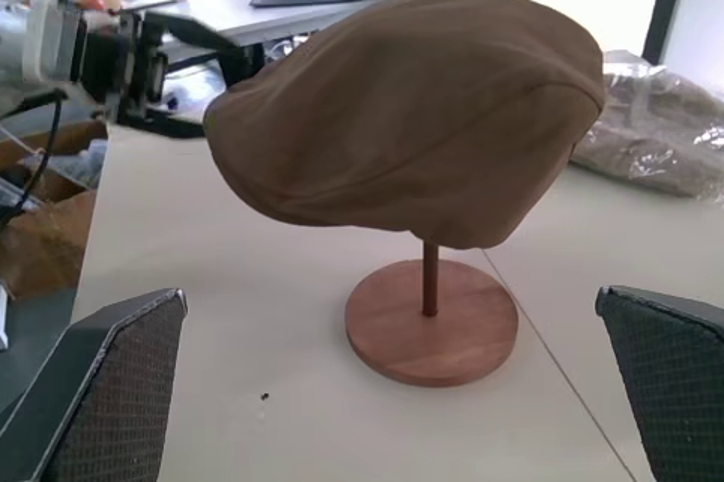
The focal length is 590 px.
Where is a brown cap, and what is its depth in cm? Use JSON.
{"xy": [427, 116], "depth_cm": 31.8}
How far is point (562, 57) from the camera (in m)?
0.32
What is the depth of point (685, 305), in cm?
8.4
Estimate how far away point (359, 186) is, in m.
0.35
